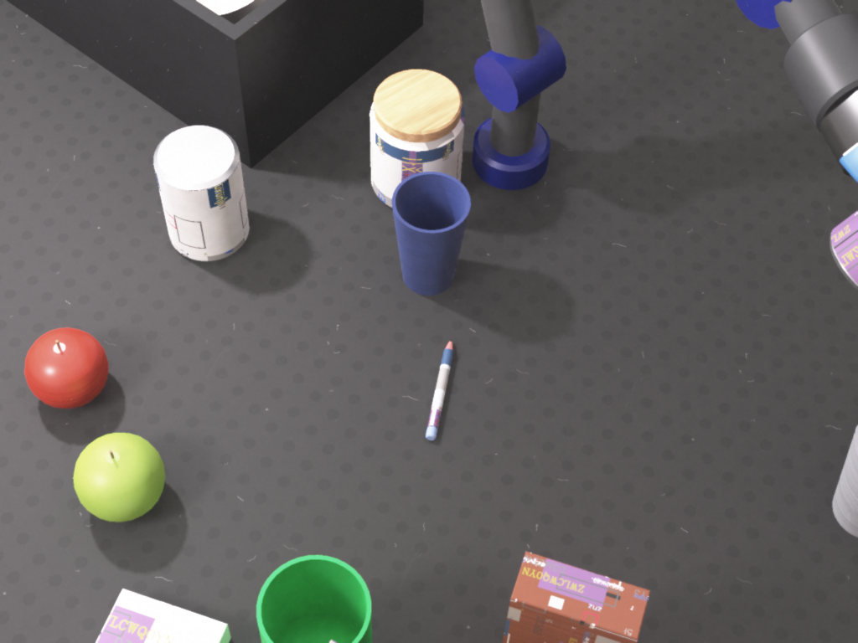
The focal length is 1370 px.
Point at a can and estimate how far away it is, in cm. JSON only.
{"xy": [202, 192], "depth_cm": 117.0}
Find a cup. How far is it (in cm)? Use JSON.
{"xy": [430, 211], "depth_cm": 121.8}
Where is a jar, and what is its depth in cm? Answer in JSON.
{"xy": [415, 129], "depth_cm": 120.0}
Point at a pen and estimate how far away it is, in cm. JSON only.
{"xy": [440, 392], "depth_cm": 117.3}
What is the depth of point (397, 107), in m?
1.214
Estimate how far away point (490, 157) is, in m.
1.288
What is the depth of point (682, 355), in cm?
121.0
